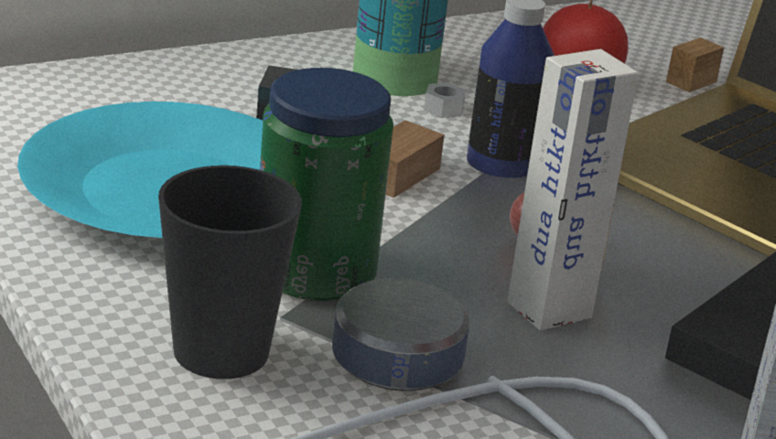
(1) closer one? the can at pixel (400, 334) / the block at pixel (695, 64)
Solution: the can
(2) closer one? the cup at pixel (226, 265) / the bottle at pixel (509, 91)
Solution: the cup
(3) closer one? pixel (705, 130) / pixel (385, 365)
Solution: pixel (385, 365)
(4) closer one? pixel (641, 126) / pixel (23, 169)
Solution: pixel (23, 169)
